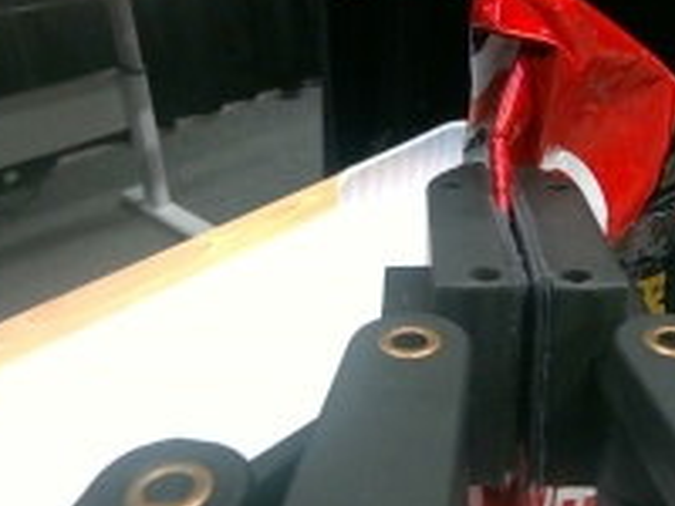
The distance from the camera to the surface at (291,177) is 7.1ft.
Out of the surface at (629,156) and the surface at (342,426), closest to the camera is the surface at (342,426).
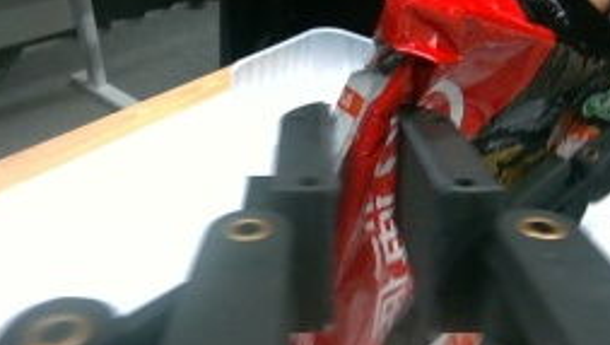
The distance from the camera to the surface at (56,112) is 5.9ft.
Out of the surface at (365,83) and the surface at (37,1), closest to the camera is the surface at (365,83).
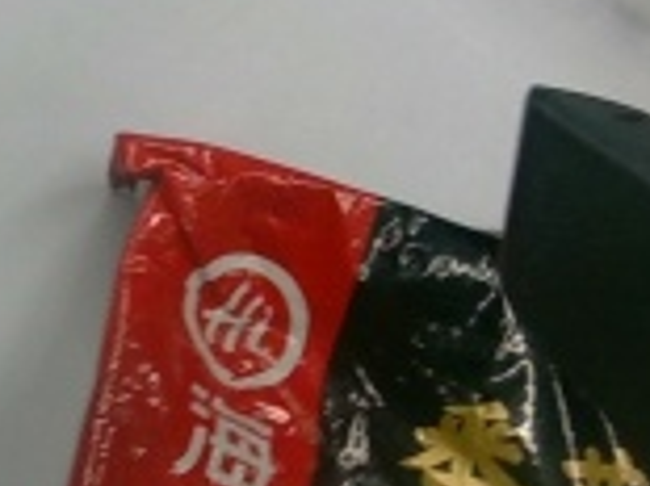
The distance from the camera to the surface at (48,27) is 0.7ft.
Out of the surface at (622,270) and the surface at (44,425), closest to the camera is the surface at (622,270).
